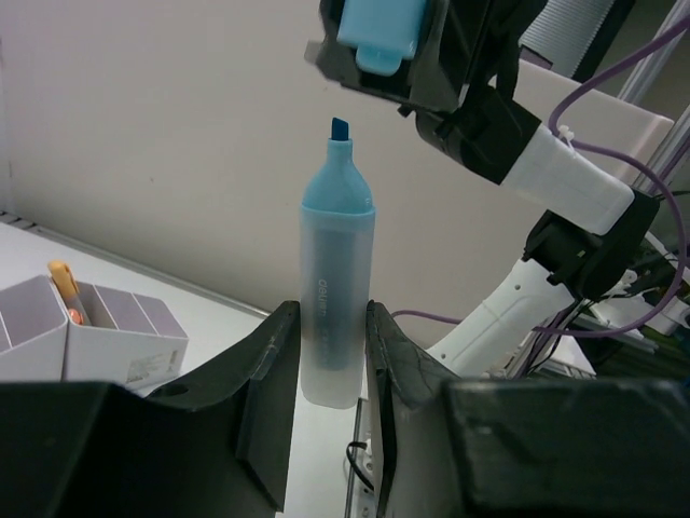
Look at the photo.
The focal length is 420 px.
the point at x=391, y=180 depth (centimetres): 73.4
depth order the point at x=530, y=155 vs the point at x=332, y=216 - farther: point at x=530, y=155
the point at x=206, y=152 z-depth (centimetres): 74.0
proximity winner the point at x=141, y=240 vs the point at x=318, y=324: point at x=318, y=324
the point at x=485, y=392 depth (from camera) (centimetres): 3.4
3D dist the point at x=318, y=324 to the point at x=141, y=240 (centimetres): 79.2
